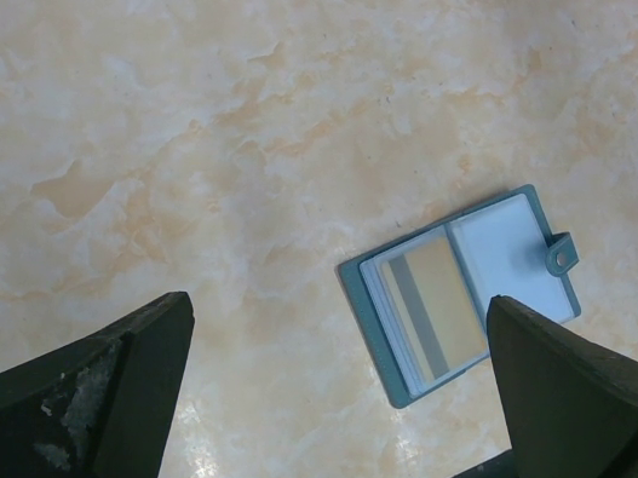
the card holder at 463,297 → the point at 489,51 length:
192 mm
the point at 141,237 distance to camera:
309 mm
further back: the point at 124,231 or the card holder at 463,297:
the card holder at 463,297
